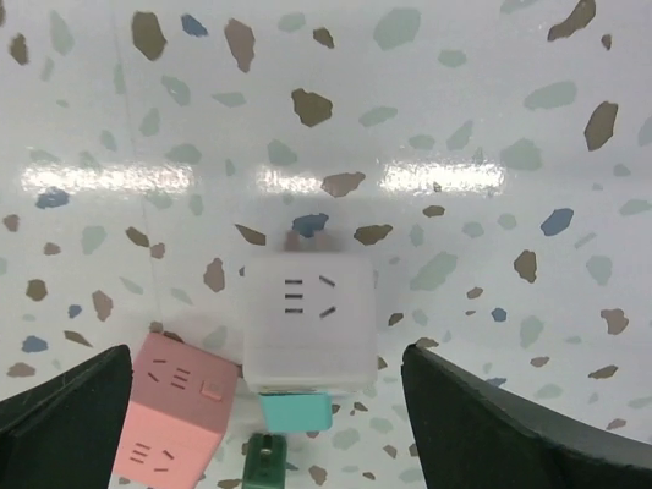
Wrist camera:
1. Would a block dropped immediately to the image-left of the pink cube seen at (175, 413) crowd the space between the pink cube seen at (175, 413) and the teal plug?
no
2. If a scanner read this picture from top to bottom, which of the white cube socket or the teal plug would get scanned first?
the white cube socket
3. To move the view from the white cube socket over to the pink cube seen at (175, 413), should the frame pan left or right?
left
